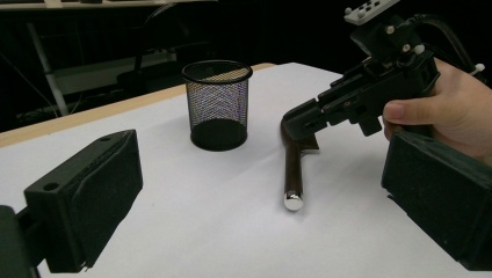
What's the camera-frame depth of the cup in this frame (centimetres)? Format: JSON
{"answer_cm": 32.0}

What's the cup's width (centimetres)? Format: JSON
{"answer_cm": 7.6}

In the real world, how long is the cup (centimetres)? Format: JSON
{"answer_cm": 12.6}

